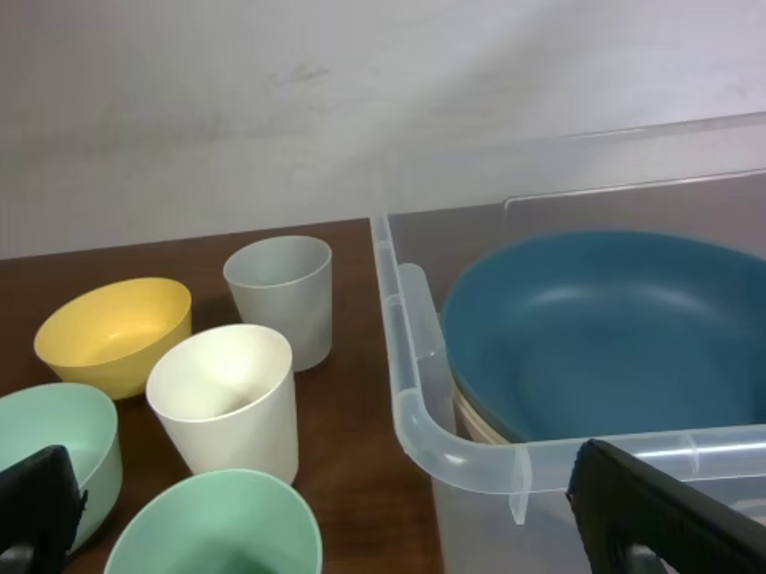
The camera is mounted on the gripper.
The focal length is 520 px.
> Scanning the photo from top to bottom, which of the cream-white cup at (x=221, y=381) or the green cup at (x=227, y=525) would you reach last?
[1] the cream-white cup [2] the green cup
[2]
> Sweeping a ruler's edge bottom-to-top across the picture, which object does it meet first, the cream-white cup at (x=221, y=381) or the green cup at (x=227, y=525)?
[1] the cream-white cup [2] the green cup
[2]
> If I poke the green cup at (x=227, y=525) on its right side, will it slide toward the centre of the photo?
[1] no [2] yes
[1]
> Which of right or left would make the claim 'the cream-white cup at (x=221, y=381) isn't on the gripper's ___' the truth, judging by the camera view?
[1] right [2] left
[1]
